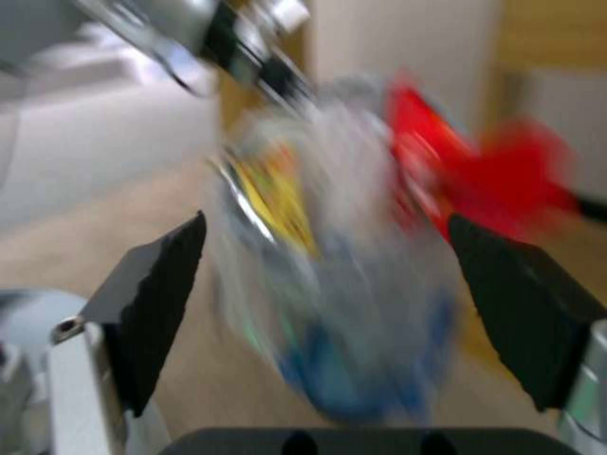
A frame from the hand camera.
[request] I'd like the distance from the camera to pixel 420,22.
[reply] Roughly 96.2 centimetres from the viewpoint.
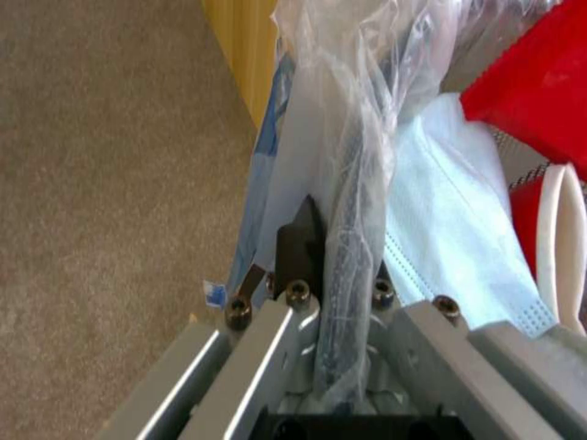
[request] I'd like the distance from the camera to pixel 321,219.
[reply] Roughly 12.1 centimetres from the viewpoint.
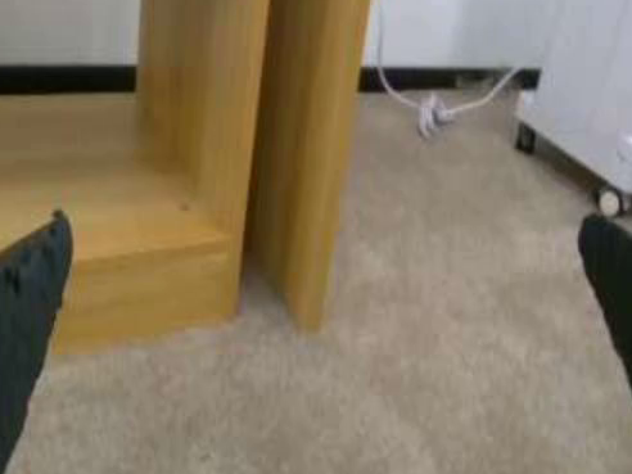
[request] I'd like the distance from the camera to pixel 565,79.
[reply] Roughly 129.9 centimetres from the viewpoint.
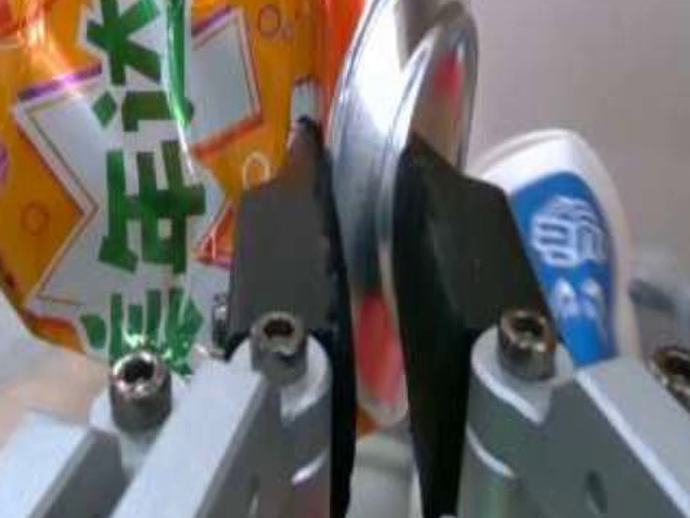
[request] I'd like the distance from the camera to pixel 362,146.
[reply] Roughly 13.6 centimetres from the viewpoint.
